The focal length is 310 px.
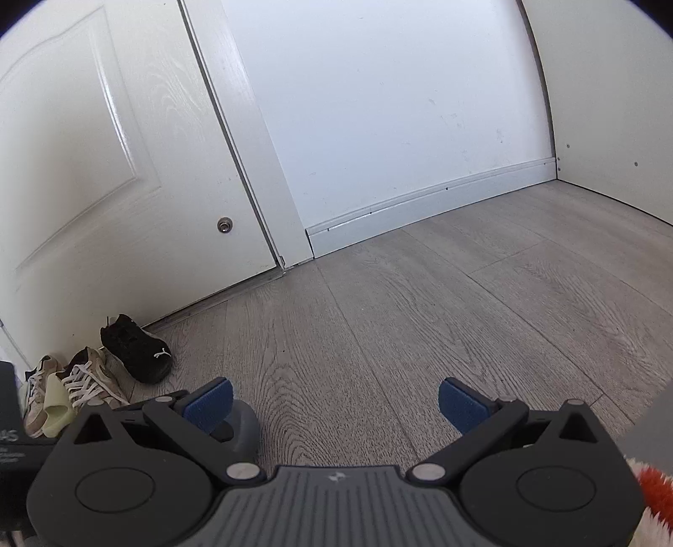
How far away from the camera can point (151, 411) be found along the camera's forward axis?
0.077 metres

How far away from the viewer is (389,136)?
59.5cm

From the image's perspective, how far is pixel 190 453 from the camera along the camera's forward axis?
0.202ft

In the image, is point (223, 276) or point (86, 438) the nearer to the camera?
point (86, 438)

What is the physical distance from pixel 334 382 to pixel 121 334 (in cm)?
43.8

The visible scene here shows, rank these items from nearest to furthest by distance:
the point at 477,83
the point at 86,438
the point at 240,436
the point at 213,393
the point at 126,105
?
the point at 86,438 < the point at 213,393 < the point at 240,436 < the point at 126,105 < the point at 477,83

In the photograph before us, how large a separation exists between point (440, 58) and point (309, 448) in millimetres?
786

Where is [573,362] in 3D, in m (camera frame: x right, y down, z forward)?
(0.266, 0.066, 0.276)

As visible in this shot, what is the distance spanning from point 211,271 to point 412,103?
57.3 centimetres

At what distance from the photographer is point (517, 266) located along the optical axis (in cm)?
45.1

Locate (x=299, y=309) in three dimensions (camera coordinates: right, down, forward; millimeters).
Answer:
(-69, 8, 536)

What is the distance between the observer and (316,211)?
64.0cm

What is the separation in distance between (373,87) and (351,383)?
57.3 cm

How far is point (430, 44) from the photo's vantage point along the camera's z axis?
19.42 inches

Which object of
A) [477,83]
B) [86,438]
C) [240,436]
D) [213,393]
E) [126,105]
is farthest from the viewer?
[477,83]

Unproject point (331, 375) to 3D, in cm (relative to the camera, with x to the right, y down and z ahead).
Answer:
(-1.0, 9.0, 38.4)

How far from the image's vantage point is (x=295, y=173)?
589 millimetres

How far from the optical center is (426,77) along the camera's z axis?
1.759 ft

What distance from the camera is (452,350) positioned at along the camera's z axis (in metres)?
0.358

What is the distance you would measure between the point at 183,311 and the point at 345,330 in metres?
0.418

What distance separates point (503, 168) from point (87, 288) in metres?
1.085

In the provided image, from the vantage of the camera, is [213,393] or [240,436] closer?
[213,393]
